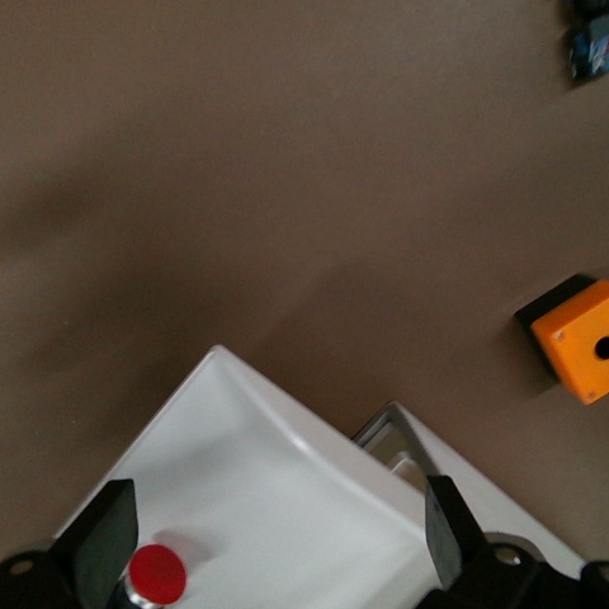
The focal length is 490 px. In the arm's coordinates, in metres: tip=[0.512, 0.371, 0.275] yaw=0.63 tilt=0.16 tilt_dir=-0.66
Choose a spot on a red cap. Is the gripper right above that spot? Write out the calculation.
Red cap: pixel (156, 575)
Going straight down, the gripper lands at: (284, 290)
Error right in the picture: about -0.083 m
Error up in the picture: about -0.145 m
Picture right, in the arm's axes = (cos(yaw), sin(yaw)) = (cos(0.63), sin(0.63)) = (0.808, 0.589)
Picture up, in the arm's axes = (-sin(yaw), cos(yaw)) = (-0.589, 0.808)
Move = error right * picture right + error up * picture up = -0.083 * (0.808, 0.589) + (-0.145) * (-0.589, 0.808) = (0.018, -0.166) m
Goal = tip + move = (0.512, 0.371) + (0.018, -0.166) = (0.530, 0.205) m
Length of the move = sqrt(0.018^2 + (-0.166)^2) = 0.167 m
Lined up (within 0.02 m)? 0.167 >= 0.02, so no
